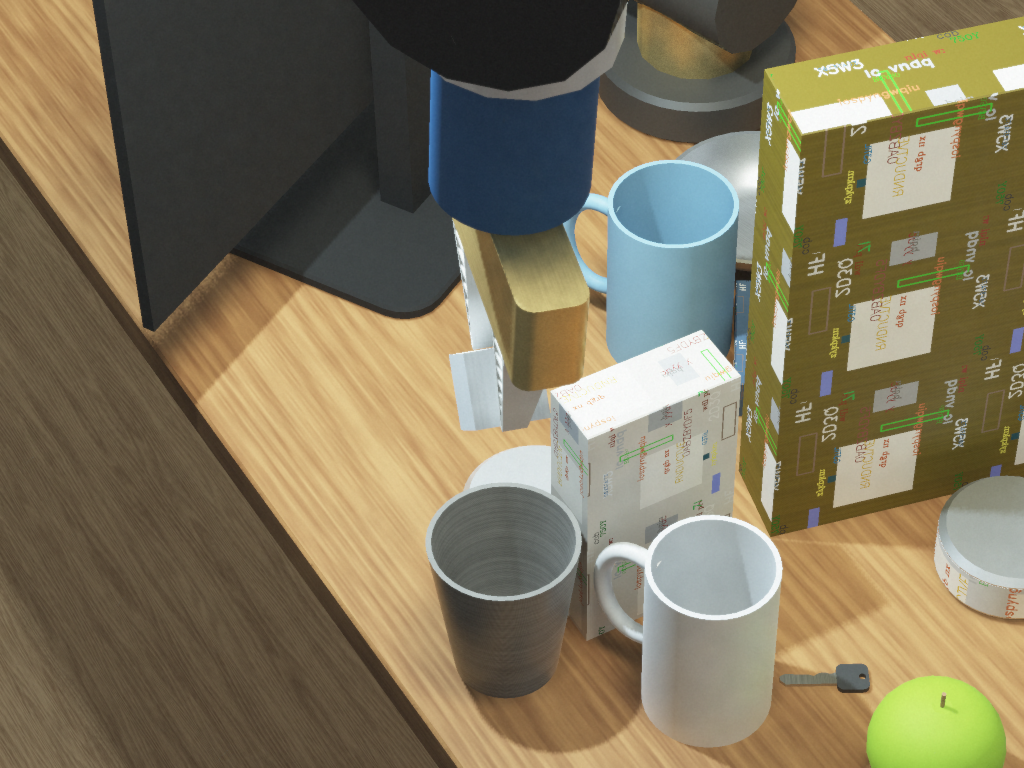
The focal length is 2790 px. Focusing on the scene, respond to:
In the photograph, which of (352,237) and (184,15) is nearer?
(184,15)

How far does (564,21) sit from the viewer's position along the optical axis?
962 mm

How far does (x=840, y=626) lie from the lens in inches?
62.22

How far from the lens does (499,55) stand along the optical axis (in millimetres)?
982

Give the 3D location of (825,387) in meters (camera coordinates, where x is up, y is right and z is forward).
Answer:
(-0.002, 0.174, 1.547)

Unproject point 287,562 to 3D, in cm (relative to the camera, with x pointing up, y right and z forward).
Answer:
(-18.2, -22.9, 284.8)

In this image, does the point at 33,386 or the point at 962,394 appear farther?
the point at 33,386

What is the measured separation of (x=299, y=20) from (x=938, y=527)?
0.474m

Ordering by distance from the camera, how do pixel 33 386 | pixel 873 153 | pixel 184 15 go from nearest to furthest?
pixel 873 153 → pixel 184 15 → pixel 33 386

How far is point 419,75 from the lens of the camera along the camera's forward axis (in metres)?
1.746

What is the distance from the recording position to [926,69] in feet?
4.718

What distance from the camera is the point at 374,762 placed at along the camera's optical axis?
2672 mm

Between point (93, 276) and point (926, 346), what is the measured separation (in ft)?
1.867

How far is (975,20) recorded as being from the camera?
3.440m

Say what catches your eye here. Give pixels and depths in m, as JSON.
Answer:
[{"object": "key", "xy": [839, 679], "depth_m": 1.550}, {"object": "mug", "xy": [664, 275], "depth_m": 1.651}]

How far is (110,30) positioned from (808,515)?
0.491 metres

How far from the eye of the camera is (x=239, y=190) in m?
1.649

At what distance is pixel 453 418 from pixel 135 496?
127.1 centimetres
